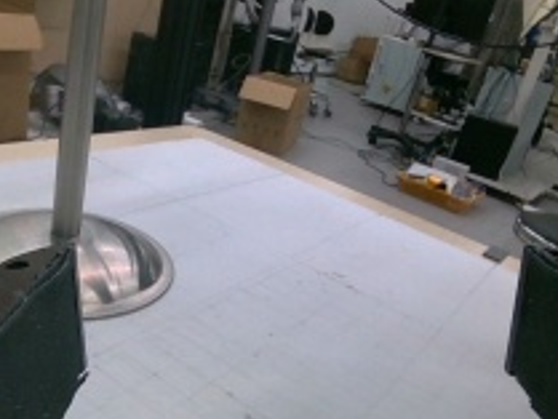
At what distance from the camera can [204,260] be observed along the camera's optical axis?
1.416 ft

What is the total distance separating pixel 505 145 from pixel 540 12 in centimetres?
88.9

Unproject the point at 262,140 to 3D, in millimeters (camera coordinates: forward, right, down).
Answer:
(3168, -93, -370)

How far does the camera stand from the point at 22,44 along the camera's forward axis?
2106mm

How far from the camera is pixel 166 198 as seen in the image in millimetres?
524

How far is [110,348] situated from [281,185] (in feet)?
1.187

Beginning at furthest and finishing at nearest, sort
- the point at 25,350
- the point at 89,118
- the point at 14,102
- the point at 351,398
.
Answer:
the point at 14,102
the point at 89,118
the point at 351,398
the point at 25,350

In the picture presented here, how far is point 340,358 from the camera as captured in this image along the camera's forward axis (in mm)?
355

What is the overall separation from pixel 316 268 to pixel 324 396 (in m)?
0.162

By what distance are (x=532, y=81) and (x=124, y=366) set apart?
365.5 cm

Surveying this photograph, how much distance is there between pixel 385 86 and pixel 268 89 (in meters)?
1.433

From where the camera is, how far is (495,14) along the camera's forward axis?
11.593ft

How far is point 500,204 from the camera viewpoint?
10.638ft

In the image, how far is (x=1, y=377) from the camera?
2.64 inches

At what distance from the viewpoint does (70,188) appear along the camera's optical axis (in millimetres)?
357

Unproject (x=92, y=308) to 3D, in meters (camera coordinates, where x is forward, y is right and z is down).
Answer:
(0.331, -0.110, 0.058)

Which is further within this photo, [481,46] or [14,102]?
[481,46]

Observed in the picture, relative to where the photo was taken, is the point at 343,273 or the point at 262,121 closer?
the point at 343,273

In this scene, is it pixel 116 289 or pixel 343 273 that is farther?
pixel 343 273

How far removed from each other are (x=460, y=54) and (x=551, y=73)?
54.0 cm

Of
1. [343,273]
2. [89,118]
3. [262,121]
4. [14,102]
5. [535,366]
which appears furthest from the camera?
[262,121]

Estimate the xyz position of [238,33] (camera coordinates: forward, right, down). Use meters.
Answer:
(3.764, -0.263, -1.115)

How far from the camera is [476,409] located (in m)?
0.343
